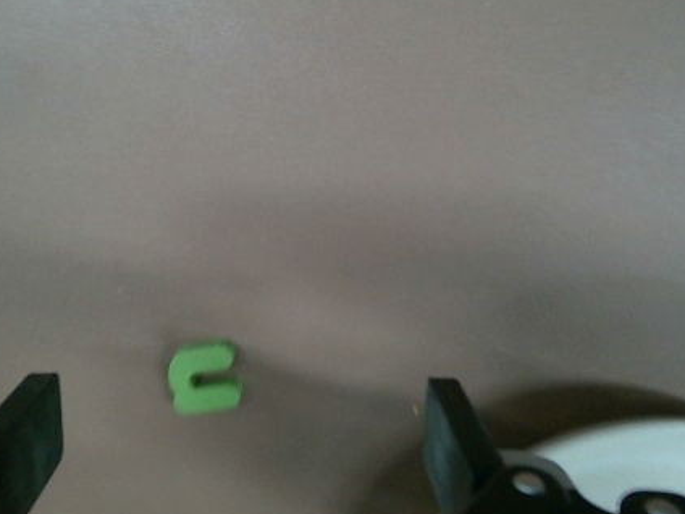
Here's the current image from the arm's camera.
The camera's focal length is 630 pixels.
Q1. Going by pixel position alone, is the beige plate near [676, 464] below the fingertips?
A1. Yes.

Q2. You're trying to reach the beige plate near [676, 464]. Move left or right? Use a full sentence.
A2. The side of the gripper that the beige plate near [676, 464] is on is the right.

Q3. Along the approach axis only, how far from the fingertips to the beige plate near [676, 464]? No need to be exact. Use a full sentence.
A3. The gripper's remaining advance to be level with the beige plate near [676, 464] is 4 cm.

